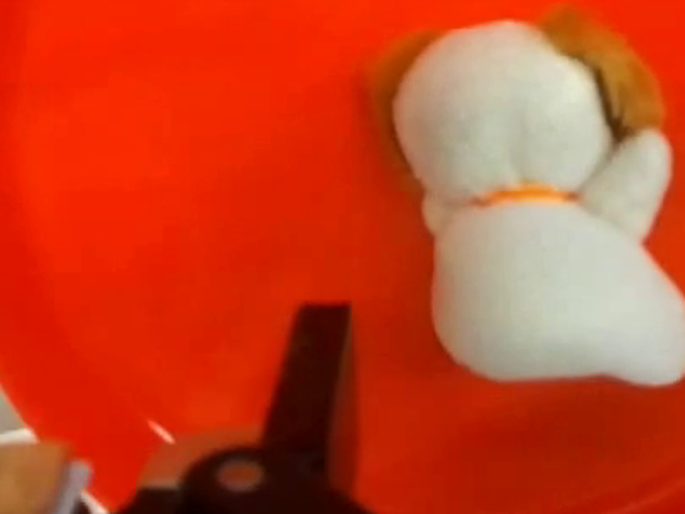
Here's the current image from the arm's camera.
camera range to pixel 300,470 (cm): 12.0
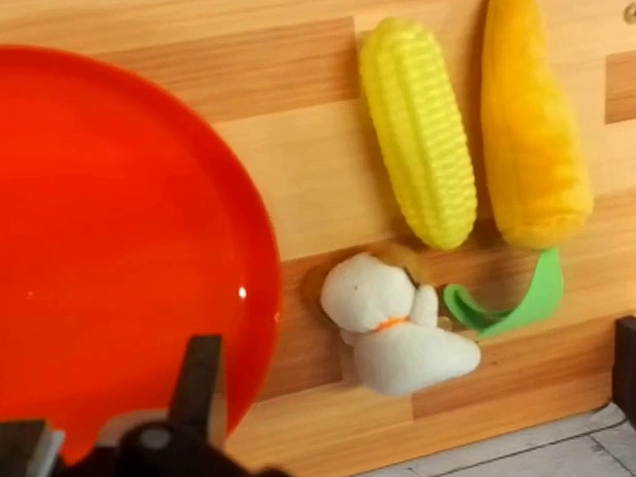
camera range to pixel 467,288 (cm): 33.2
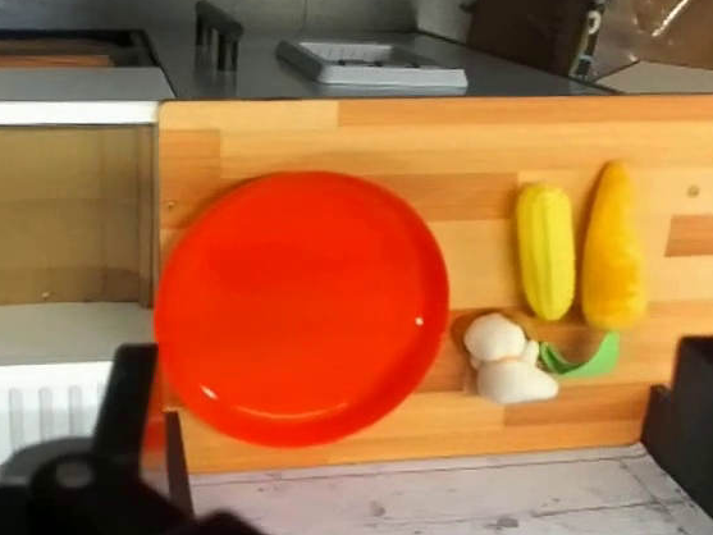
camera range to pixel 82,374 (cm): 57.7
